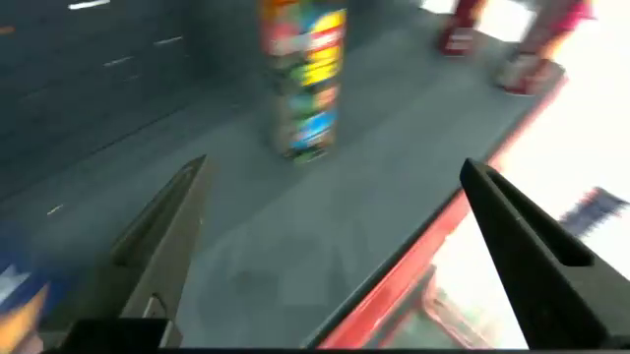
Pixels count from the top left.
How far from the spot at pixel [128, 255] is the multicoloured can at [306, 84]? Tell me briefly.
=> approx 25.4 cm
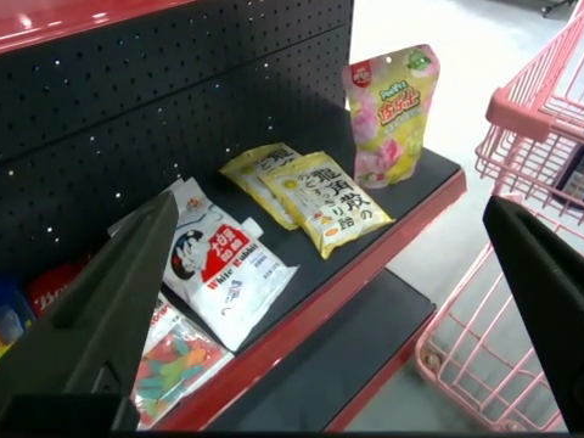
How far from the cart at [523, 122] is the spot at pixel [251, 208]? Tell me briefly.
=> approx 37.1 cm
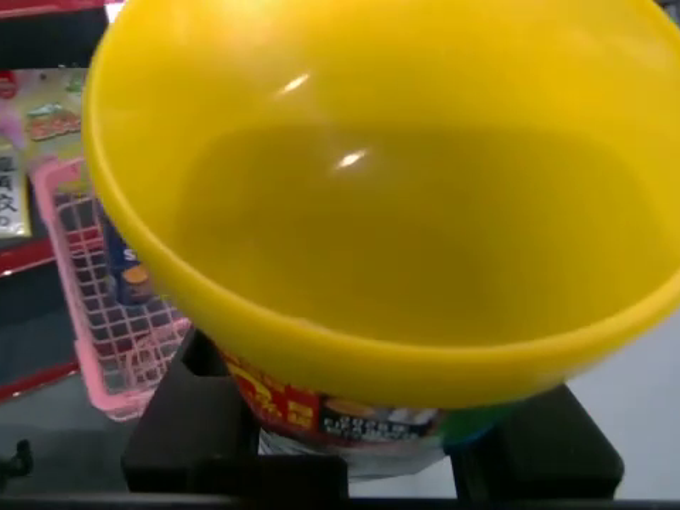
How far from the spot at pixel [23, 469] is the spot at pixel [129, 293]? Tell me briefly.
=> approx 67.1 cm
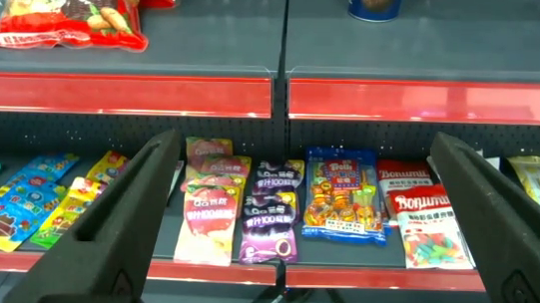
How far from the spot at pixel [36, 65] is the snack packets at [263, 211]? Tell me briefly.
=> approx 43.9 cm
